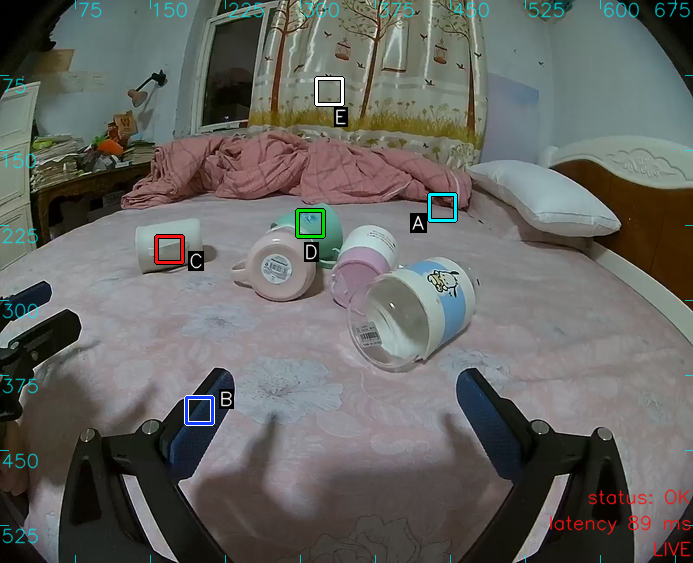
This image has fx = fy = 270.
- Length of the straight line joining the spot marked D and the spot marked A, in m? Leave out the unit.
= 0.840
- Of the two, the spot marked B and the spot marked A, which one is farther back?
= spot marked A
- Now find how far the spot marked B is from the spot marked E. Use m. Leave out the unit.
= 1.403
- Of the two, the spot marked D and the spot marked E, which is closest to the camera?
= spot marked D
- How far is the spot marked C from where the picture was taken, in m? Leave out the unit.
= 0.327
